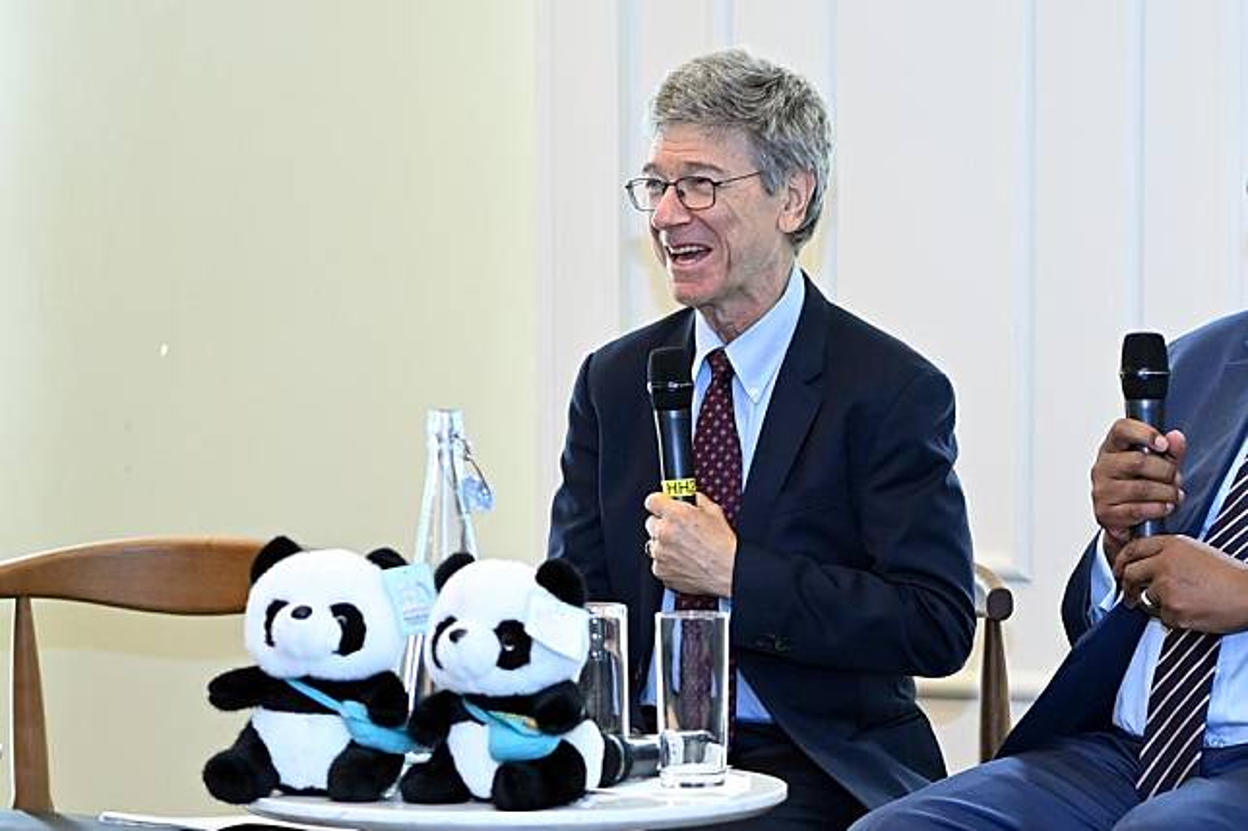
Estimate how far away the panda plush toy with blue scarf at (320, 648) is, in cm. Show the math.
Edges: (290, 539), (292, 795)
True size: about 23.4 cm
Size in pixels = sqrt((292 - 290)^2 + (795 - 539)^2) = 256 px
Focal length: about 6020 px
Distance = focal length * true size / size in pixels = 6020 * 23.4 / 256 = 550.3 cm
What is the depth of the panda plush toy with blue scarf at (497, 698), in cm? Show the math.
Edges: (510, 560), (510, 811)
True size: about 22.9 cm
Size in pixels = 811 - 560 = 251 px
Distance = focal length * true size / size in pixels = 6020 * 22.9 / 251 = 549.2 cm
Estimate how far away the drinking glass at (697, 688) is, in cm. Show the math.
Edges: (691, 610), (691, 787)
True size: about 16.6 cm
Size in pixels = 787 - 610 = 177 px
Distance = focal length * true size / size in pixels = 6020 * 16.6 / 177 = 564.6 cm
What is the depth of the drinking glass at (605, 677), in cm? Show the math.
Edges: (602, 603), (606, 734)
True size: about 12.5 cm
Size in pixels = sqrt((606 - 602)^2 + (734 - 603)^2) = 131 px
Distance = focal length * true size / size in pixels = 6020 * 12.5 / 131 = 574.4 cm
